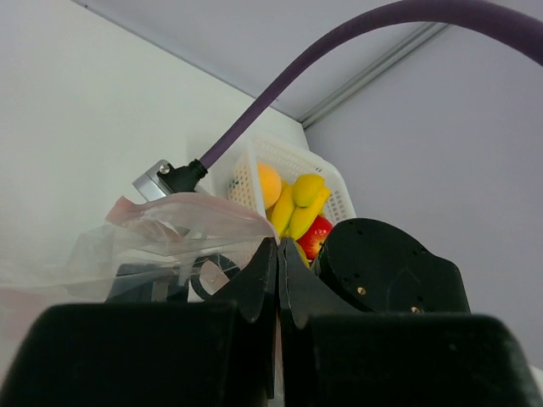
Measured from the camera, is the spot at 418,117 farther than the spot at 55,108? True or false? -> True
Measured from the camera, is the spot at 276,225 farther than the spot at 256,14? True or false? -> False
Measured from the camera, is the spot at 205,52 farther than the spot at 177,221? True or false? -> True
